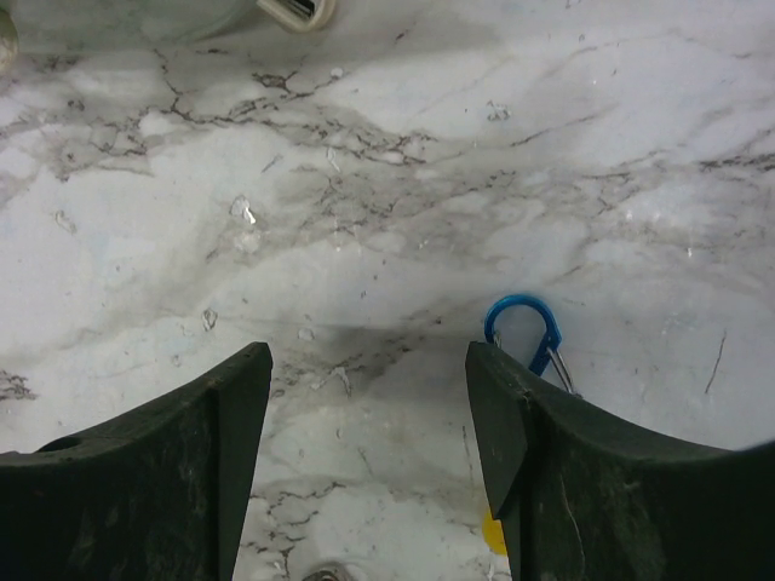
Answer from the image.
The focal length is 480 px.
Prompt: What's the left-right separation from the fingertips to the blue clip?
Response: 2 inches right

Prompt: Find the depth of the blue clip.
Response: approx. 6 inches

